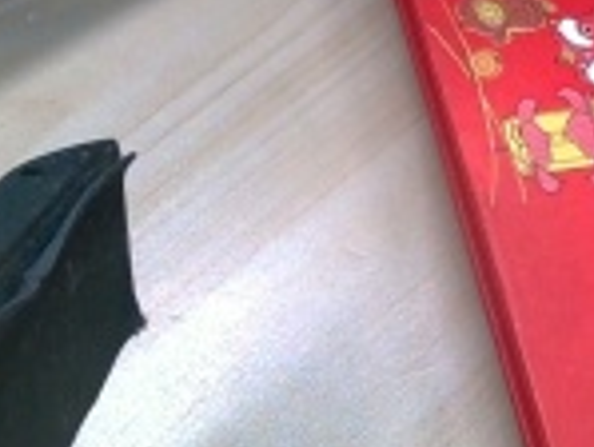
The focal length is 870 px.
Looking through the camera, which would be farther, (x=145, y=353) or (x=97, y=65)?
(x=97, y=65)

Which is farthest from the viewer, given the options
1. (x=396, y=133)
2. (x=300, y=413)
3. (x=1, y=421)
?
(x=396, y=133)

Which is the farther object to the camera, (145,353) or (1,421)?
(145,353)

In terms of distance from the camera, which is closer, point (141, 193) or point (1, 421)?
point (1, 421)

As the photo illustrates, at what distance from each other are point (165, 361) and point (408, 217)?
5.3cm

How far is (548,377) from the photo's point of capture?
0.14 metres

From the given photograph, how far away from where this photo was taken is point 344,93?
0.18 metres

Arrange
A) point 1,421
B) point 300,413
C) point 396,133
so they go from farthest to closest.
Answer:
point 396,133 > point 300,413 > point 1,421

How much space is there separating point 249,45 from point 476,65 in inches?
2.01

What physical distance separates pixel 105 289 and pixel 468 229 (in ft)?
0.27

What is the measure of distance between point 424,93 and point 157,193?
0.189ft

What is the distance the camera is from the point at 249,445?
0.489ft

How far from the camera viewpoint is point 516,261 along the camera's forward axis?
5.75 inches

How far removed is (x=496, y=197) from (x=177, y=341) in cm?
6.1

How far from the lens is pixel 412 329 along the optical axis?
0.16 metres

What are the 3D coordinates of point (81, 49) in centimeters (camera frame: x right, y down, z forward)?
(-4.5, -3.7, 18.3)

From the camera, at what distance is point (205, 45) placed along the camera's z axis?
0.18 m

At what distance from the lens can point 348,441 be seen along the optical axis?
15.0 centimetres

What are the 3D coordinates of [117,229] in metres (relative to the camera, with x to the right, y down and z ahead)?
(-0.019, 0.000, 0.096)

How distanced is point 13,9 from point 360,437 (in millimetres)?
115

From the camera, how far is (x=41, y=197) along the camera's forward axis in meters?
0.08

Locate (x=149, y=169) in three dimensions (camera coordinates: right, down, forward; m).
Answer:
(-0.028, -0.011, 0.171)

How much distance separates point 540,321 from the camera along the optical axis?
0.14 metres
